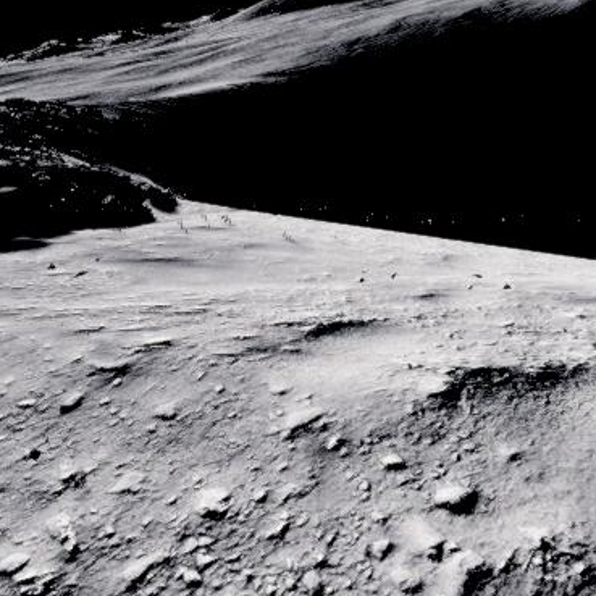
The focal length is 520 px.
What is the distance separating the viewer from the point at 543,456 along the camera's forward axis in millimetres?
1476

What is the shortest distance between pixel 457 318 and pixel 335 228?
17.6ft

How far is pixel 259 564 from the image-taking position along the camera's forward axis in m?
1.35

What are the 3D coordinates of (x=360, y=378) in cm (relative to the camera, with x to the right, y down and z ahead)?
(23, 28, 189)

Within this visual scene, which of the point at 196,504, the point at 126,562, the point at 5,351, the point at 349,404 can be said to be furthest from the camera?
the point at 5,351

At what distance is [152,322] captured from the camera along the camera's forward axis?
289 centimetres

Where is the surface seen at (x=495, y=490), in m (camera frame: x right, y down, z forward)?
(0.52, 0.49, 1.41)

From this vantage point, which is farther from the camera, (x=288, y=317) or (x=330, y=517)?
(x=288, y=317)

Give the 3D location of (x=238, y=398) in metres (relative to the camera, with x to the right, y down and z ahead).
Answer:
(-0.20, 0.34, 1.90)

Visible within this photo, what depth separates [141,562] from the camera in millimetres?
1412

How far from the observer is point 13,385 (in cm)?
219

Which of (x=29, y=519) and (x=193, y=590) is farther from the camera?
(x=29, y=519)

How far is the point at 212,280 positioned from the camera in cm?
486

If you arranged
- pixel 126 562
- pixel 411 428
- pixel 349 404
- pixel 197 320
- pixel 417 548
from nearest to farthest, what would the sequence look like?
1. pixel 417 548
2. pixel 126 562
3. pixel 411 428
4. pixel 349 404
5. pixel 197 320

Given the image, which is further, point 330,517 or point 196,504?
point 196,504

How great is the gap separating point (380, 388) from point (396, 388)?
0.06 metres

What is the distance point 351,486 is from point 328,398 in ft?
1.23

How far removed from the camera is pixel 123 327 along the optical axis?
108 inches

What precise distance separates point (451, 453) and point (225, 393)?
81 centimetres

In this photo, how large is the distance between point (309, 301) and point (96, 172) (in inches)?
245

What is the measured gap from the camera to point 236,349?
89.3 inches

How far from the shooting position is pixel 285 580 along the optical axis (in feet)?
4.29

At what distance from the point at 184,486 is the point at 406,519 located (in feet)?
2.08
